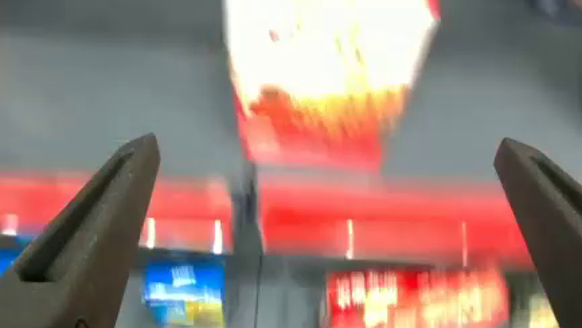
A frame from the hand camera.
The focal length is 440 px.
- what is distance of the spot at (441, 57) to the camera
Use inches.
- The camera is 13.8 inches from the spot at (441, 57).
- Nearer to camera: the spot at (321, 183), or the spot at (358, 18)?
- Pretty sure it's the spot at (358, 18).
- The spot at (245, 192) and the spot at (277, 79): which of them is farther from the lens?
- The farther one is the spot at (245, 192).
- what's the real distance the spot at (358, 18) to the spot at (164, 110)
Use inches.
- It's about 6.5 inches.
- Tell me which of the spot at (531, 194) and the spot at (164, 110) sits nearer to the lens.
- Should be the spot at (531, 194).
